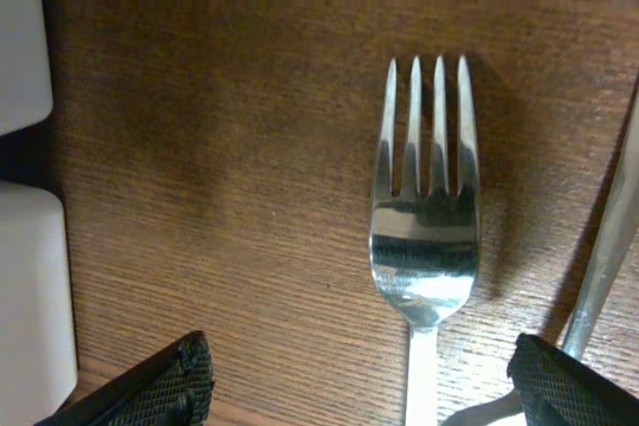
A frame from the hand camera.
In the tool frame, what's the up-or-down component of the offset to the long metal handle at 631,188 from the tool axis in cm? Roughly is fine. Answer in JSON. Positive means up.
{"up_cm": 4}
So if I just push forward from here, do I pass within 5 cm of the metal fork at 426,256? Answer in JSON.
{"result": true}
Lateral offset, tool tip to the long metal handle at 631,188 in cm? Roughly is fine. Answer in JSON. Count right as positive.
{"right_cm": 7}
How far ahead, along the approach direction, is the long metal handle at 631,188 from the gripper fingers in cm? Roughly is fine. Answer in JSON.
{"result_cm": 2}
